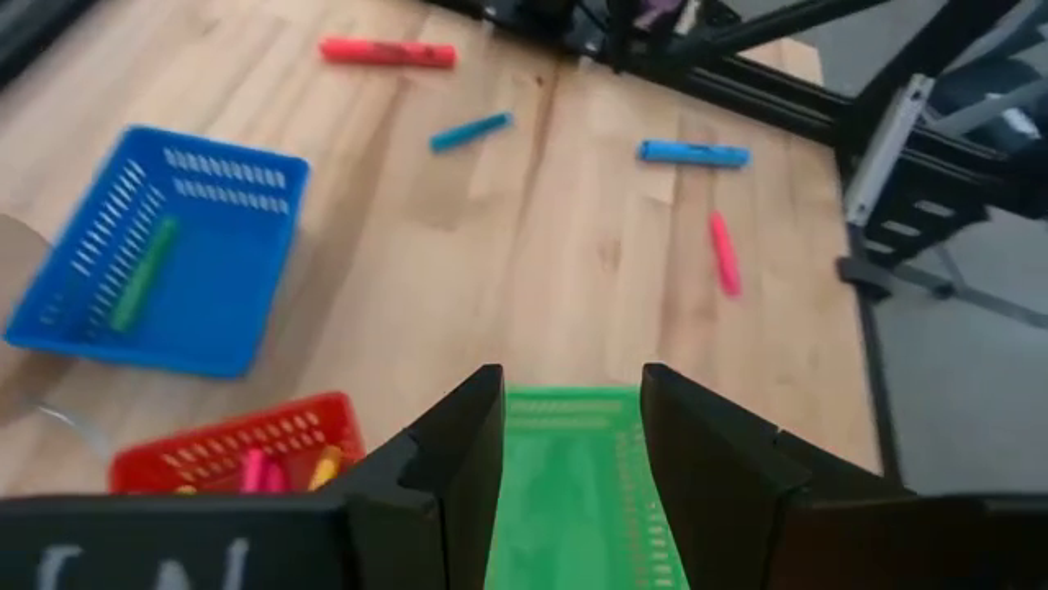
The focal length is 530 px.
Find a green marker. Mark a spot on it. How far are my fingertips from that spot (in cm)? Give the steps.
Where the fingertips would meet: pixel (577, 392), depth ~ 11.0 cm
Green marker: pixel (143, 274), depth ~ 33.9 cm
Forward = object depth - fingertip depth = 33.9 - 11.0 = 22.9 cm
Right of the fingertips ~ -25.9 cm
Down from the fingertips ~ -3.5 cm
Total distance = sqrt(forward**2 + right**2 + down**2) = sqrt(22.9**2 + (-25.9)**2 + (-3.5)**2) = 34.7 cm
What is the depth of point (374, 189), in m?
0.427
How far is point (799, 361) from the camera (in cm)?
45.7
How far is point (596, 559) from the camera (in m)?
0.335
